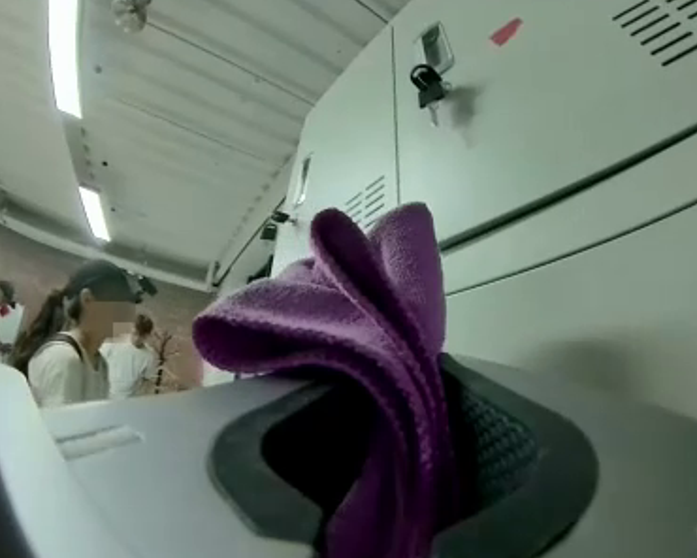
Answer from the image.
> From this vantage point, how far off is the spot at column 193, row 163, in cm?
~233.4 centimetres
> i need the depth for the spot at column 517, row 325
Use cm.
~13.3 centimetres
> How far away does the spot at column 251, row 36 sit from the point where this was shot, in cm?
~127.1 centimetres
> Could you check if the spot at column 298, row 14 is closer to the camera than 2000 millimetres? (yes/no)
yes
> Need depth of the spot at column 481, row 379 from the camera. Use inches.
~3.4 inches
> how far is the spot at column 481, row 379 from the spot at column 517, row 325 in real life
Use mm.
~65 millimetres
